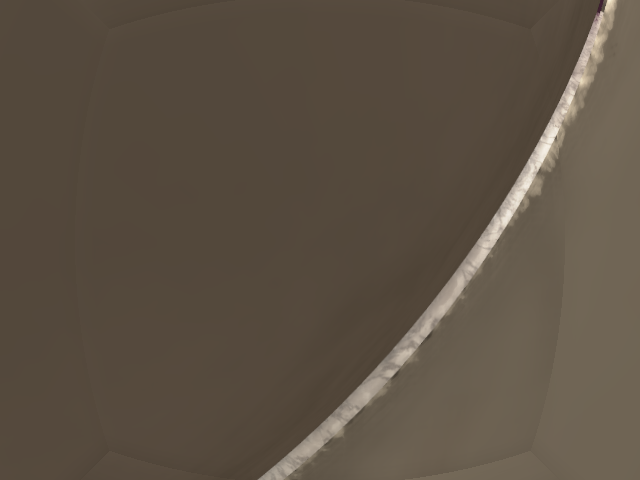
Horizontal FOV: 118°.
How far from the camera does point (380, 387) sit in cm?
155.1

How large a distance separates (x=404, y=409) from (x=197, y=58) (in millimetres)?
173

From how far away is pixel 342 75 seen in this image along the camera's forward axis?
114 mm

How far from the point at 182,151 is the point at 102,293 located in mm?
57

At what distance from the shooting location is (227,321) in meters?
0.163

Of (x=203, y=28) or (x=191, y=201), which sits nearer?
(x=203, y=28)

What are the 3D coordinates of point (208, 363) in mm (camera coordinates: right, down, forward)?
(-69, 77, 175)

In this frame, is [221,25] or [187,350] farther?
[187,350]

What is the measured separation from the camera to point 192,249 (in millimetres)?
113

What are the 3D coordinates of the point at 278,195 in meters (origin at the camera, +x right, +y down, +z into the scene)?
(-0.018, -0.019, 0.132)

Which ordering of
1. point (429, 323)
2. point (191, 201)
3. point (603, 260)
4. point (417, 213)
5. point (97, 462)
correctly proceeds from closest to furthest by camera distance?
point (603, 260) → point (191, 201) → point (97, 462) → point (417, 213) → point (429, 323)

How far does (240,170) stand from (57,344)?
0.096 meters

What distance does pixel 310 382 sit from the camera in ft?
1.484

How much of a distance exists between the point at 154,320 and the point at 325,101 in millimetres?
116

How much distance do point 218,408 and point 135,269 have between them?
0.197m

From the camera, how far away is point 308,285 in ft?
0.703

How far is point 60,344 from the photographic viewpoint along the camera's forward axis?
8.3 centimetres

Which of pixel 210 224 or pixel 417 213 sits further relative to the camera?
pixel 417 213

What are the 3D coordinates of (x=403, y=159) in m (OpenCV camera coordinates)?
(0.058, -0.056, 0.206)

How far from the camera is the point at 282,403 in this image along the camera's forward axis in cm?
40.8

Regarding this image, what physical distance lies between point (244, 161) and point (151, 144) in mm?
37

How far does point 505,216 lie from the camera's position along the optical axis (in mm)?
1726

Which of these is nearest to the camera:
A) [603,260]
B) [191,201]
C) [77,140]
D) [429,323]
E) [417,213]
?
[603,260]
